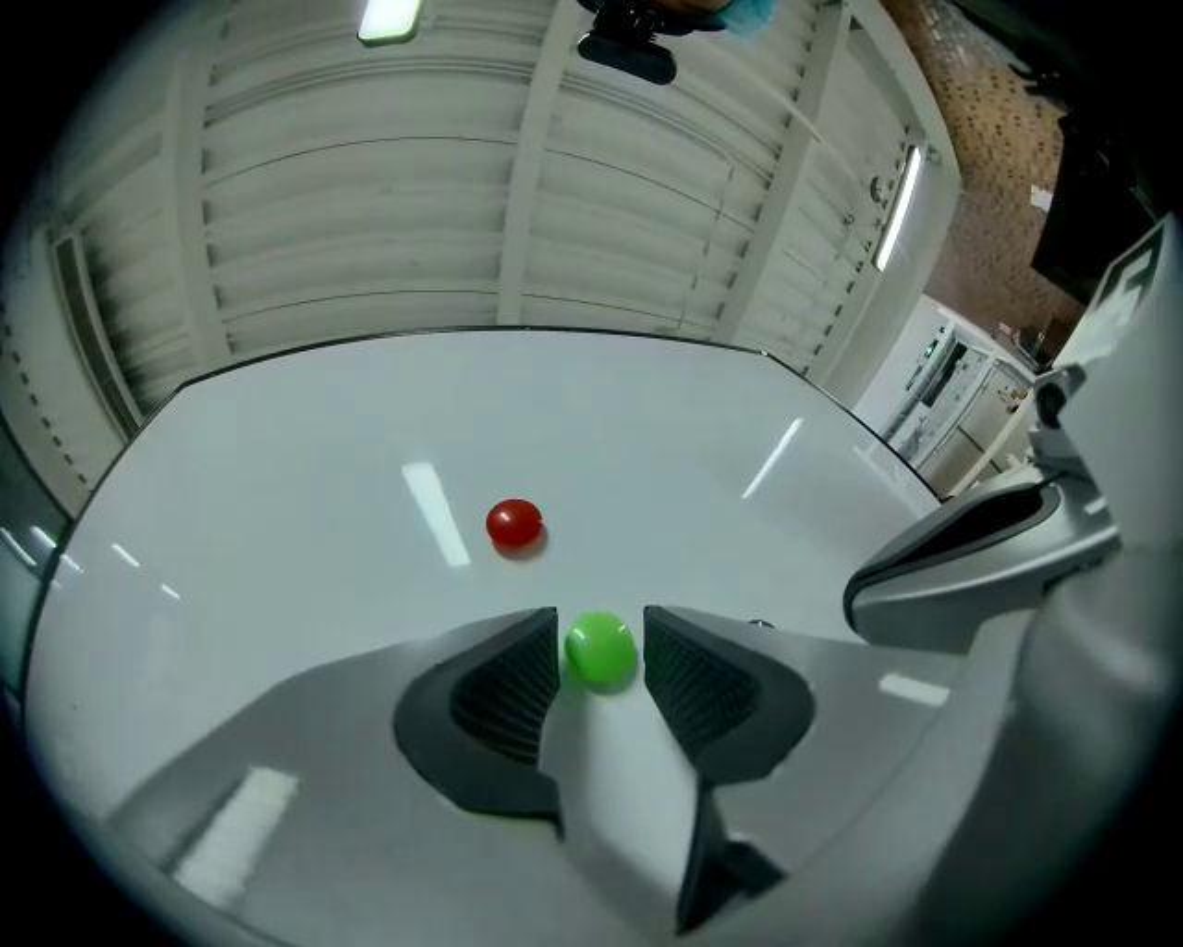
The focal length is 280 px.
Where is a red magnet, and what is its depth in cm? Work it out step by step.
Position in the image: (514, 520)
Endpoints: (487, 524), (542, 524)
Size in pixels = 542 - 487 = 55 px
Actual size ≈ 2.7 cm
Depth = focal length · actual size / size in pixels = 280 · 2.7 / 55 = 13.7 cm
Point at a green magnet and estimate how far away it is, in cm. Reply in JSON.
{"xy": [601, 650], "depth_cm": 9.7}
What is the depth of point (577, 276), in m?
1.335
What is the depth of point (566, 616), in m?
0.117
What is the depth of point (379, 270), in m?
0.955
